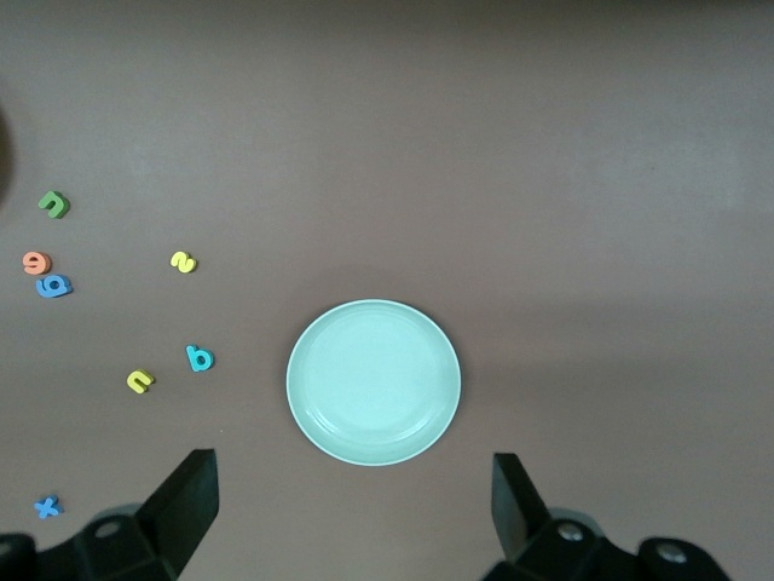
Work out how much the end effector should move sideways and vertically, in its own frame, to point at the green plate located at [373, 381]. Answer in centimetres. 0.6 cm left, then 9.0 cm down
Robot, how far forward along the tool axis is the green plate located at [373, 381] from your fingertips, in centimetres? About 38.1 cm
